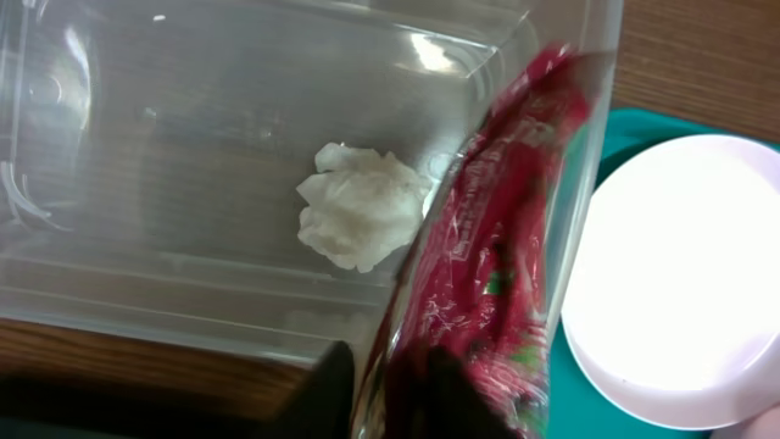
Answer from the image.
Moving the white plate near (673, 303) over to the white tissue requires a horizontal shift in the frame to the left.
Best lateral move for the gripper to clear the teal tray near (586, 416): left.
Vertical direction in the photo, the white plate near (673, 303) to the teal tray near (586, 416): down.
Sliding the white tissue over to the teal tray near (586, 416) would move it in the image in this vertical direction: down.
